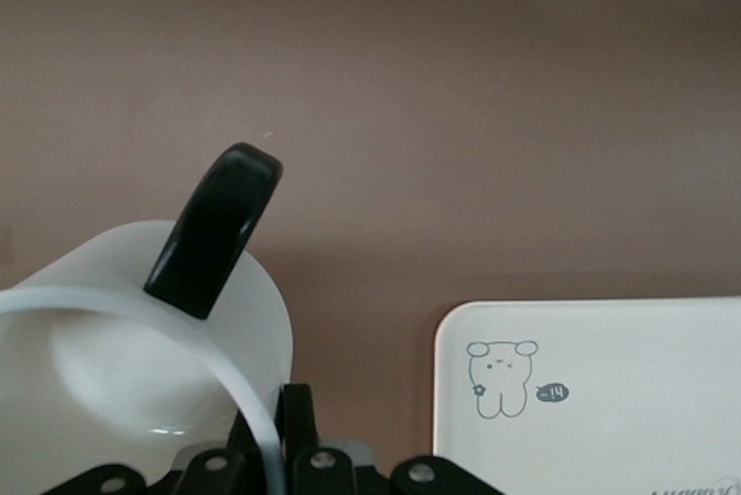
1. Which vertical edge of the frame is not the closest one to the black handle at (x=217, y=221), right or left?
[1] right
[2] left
1
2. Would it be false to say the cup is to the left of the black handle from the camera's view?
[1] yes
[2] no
2
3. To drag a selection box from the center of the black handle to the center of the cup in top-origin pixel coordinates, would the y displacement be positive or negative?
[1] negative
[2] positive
2
